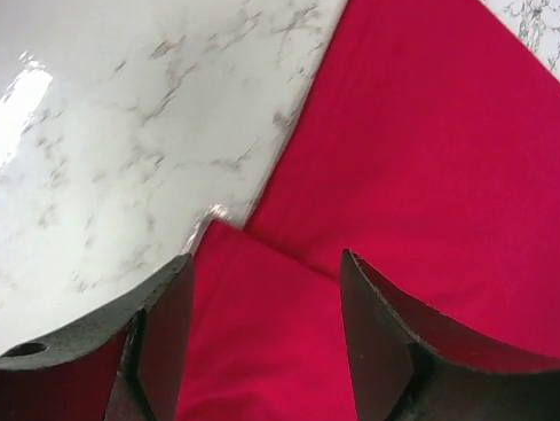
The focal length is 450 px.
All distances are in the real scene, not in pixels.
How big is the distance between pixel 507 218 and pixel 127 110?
0.269 metres

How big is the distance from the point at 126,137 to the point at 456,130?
0.203 metres

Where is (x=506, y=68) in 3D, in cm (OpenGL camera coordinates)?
(14.8, 9.3, -29.3)

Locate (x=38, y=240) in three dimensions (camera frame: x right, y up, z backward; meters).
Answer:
(-0.119, -0.015, -0.217)

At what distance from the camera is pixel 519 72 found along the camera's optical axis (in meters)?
0.298

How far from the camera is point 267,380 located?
0.917ft

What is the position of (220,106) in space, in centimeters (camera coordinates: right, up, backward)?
(-3.1, 5.4, -23.4)

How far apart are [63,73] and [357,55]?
154 mm

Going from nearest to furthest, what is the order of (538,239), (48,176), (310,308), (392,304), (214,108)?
(392,304), (48,176), (214,108), (310,308), (538,239)

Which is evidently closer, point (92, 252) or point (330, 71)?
point (92, 252)

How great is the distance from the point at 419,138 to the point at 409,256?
0.078m

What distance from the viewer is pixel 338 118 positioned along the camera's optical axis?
0.849 ft

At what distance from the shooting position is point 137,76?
21.6cm

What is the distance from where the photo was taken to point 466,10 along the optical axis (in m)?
0.271

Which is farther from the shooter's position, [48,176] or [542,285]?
[542,285]

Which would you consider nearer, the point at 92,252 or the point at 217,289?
the point at 92,252

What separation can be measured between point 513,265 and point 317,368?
17.0 centimetres

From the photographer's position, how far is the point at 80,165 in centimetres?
21.6

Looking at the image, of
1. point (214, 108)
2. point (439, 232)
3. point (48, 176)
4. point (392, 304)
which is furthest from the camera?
point (439, 232)

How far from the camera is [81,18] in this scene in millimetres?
201

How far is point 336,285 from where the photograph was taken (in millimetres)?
282

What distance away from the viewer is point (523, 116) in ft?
1.014

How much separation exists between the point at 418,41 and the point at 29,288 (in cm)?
25.4
